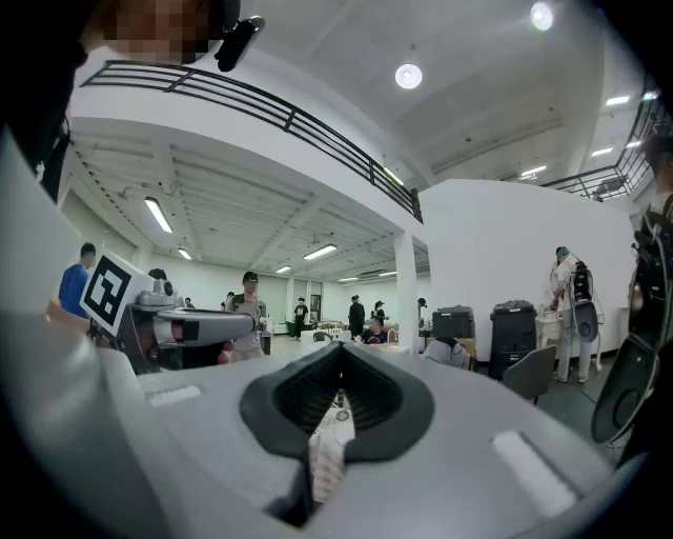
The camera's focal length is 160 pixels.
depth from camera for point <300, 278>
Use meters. 5.687 m
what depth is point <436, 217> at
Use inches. 115.0 in
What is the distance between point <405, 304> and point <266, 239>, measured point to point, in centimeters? 310.2 cm
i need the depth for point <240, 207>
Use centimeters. 217.1 cm
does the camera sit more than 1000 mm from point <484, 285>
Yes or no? yes
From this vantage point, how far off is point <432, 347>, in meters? 1.415 m
